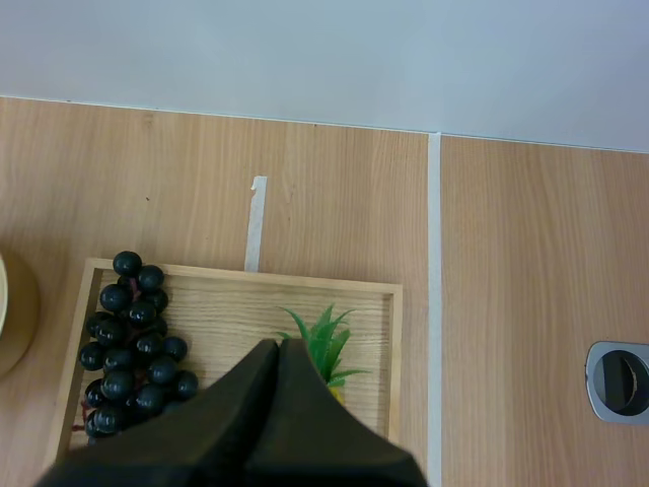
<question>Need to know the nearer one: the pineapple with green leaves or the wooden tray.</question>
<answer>That's the pineapple with green leaves.</answer>
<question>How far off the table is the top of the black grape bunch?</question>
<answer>It reaches 6.7cm.</answer>
